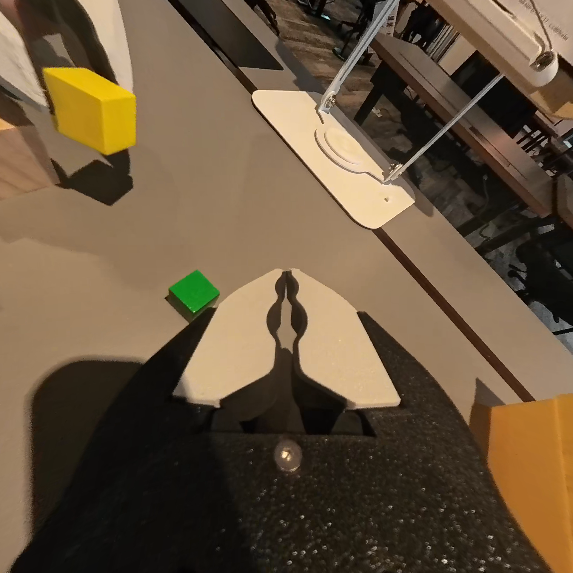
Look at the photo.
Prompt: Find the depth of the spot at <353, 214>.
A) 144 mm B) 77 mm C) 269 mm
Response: C)

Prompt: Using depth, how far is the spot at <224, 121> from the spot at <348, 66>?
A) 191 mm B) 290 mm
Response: A)

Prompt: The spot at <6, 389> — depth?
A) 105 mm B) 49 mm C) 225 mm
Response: A)

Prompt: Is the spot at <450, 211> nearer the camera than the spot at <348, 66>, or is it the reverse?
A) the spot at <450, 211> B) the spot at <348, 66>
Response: B)

